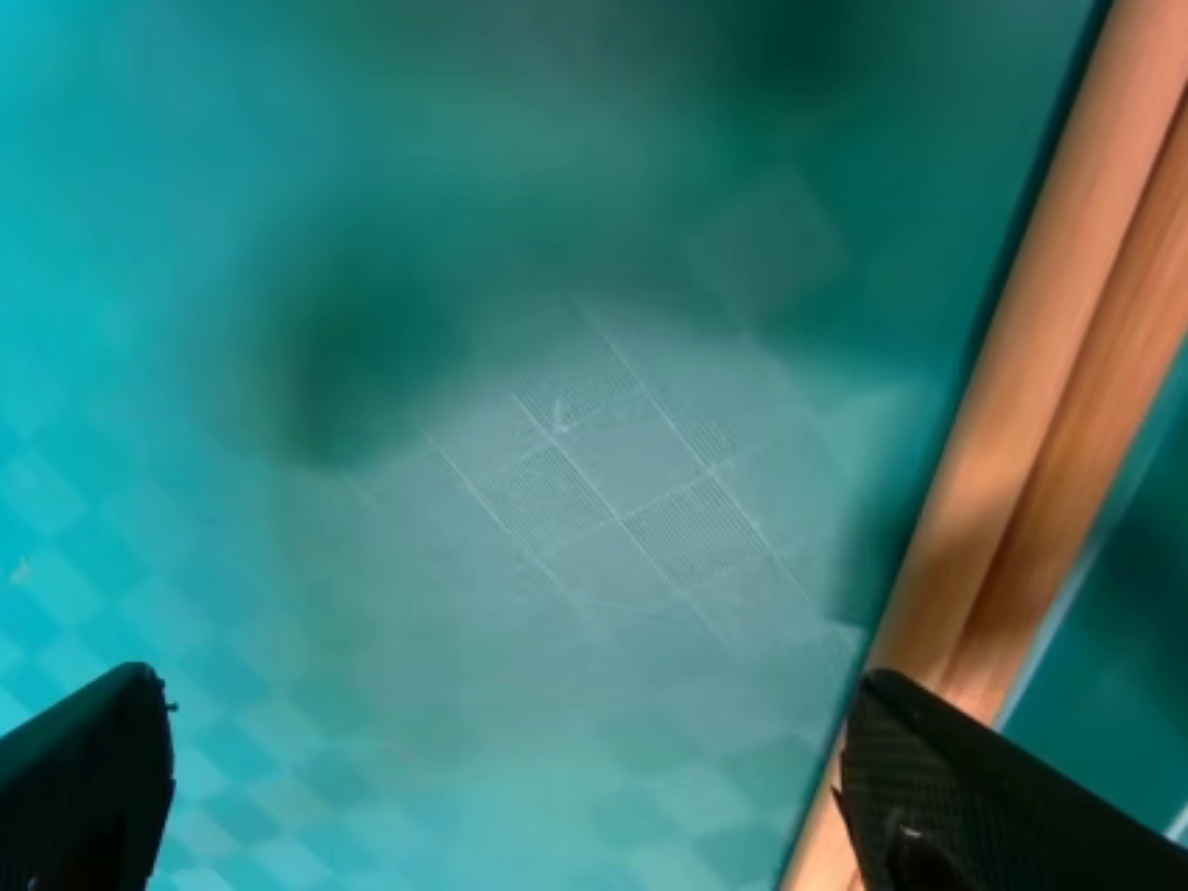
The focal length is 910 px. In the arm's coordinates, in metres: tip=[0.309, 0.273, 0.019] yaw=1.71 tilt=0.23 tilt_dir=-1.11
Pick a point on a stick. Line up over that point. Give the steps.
Stick: at (988, 431)
Spot straight below the gripper: (541, 583)
Gap right in the picture ≈ 0.044 m
Gap up in the picture ≈ 0.029 m
Picture right, in the arm's axes = (cos(yaw), sin(yaw)) = (cos(1.71), sin(1.71)) = (-0.139, 0.990)
Picture up, in the arm's axes = (-sin(yaw), cos(yaw)) = (-0.990, -0.139)
Move = gap right · picture right + gap up · picture up = 0.044 · (-0.139, 0.990) + 0.029 · (-0.990, -0.139) = (-0.035, 0.040) m
Goal = tip + move = (0.309, 0.273) + (-0.035, 0.040) = (0.274, 0.313) m
Length of the move = √((-0.035)² + 0.040²) = 0.053 m
Lined up before moving (within 0.02 m)? 0.053 ≥ 0.02, so no
